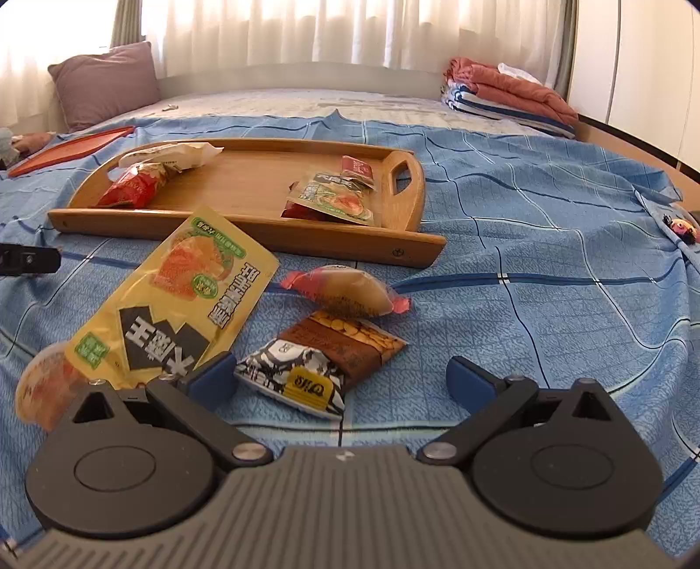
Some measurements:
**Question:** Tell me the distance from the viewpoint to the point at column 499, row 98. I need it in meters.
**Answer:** 1.017

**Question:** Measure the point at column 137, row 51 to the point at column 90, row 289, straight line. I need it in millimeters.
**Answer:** 1727

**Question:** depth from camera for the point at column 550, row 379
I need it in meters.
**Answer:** 0.143

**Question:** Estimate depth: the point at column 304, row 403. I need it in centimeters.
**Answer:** 12.8

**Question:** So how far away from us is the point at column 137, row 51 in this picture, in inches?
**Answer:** 43.3

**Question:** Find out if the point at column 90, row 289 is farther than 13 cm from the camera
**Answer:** yes

